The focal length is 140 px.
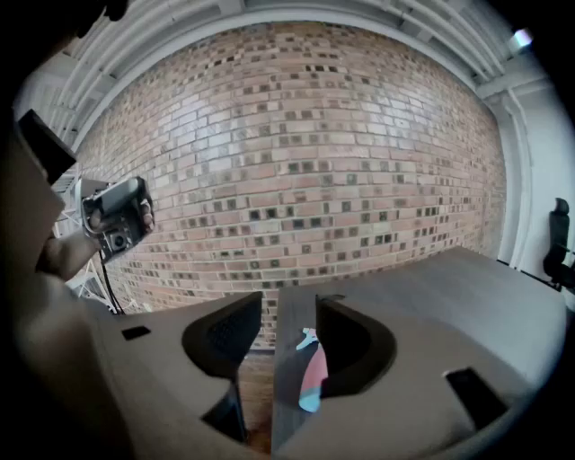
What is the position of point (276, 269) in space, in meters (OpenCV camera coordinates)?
(-0.056, 0.216, 0.645)

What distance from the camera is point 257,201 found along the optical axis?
57.9 cm

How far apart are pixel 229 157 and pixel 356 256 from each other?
763 millimetres

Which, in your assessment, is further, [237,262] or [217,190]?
[237,262]

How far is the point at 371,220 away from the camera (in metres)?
0.588

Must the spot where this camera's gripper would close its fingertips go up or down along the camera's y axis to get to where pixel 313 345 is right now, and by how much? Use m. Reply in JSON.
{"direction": "down", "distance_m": 0.250}

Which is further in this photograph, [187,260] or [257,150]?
[187,260]

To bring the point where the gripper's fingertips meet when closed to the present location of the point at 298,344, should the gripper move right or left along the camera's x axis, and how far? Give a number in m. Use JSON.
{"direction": "right", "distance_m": 0.036}

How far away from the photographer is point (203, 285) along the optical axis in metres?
0.679

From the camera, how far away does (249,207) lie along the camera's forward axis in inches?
23.05

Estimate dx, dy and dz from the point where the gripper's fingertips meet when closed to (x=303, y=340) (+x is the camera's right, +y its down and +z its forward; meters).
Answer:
(0.048, 0.249, 0.185)

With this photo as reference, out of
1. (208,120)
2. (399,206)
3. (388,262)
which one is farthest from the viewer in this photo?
(388,262)

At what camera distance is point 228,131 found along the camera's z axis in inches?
20.26

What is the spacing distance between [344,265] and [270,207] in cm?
46.0

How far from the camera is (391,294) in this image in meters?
0.390

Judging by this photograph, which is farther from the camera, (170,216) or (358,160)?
(170,216)

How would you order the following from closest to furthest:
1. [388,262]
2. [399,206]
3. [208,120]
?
[208,120], [399,206], [388,262]

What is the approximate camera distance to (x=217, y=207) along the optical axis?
1.928 ft

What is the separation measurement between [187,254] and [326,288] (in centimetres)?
73.1

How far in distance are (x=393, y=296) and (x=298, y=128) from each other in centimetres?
76.4

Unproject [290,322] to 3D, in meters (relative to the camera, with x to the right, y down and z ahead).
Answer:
(0.009, 0.292, 0.361)

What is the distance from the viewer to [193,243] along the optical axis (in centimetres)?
62.6

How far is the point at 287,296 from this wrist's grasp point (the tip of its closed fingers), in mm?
428

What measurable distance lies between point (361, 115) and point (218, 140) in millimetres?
681

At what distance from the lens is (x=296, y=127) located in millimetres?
510

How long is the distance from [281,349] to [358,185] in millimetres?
664

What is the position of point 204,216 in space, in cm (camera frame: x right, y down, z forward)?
(-40.4, -4.9, 59.6)
